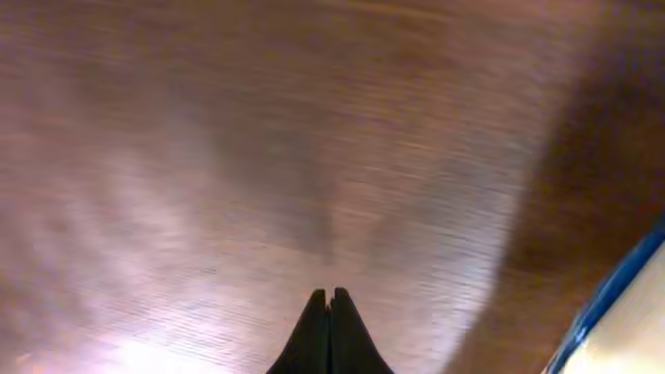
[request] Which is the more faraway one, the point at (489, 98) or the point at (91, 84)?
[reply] point at (91, 84)
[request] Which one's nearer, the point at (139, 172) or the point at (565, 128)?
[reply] point at (565, 128)
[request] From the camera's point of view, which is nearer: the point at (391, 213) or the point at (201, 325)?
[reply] point at (391, 213)
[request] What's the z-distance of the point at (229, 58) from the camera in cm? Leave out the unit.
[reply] 9
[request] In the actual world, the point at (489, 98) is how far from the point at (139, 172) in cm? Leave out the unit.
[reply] 11
